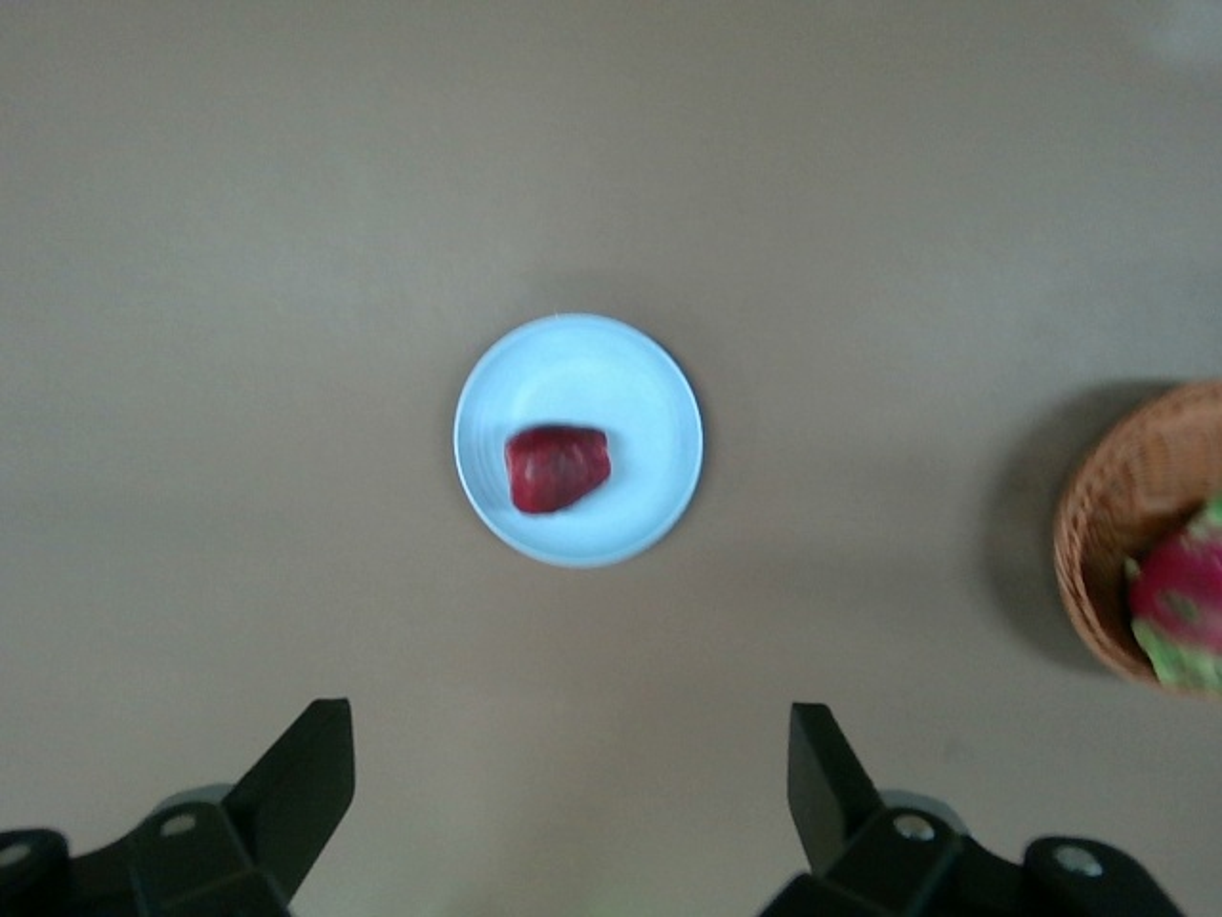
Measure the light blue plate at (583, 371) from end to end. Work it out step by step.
Real size ≈ 20.1 cm
Endpoints: (578, 314), (578, 566)
Size in the image = 566 - 314 = 252 px
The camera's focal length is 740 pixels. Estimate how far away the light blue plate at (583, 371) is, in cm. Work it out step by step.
Distance from the camera = focal length * real size / size in the image = 740 * 20.1 / 252 = 59.0 cm
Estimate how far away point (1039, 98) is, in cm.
55.9
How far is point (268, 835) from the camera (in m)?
0.116
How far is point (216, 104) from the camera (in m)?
0.582
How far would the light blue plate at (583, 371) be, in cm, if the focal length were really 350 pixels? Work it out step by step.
Distance from the camera = focal length * real size / size in the image = 350 * 20.1 / 252 = 27.9 cm
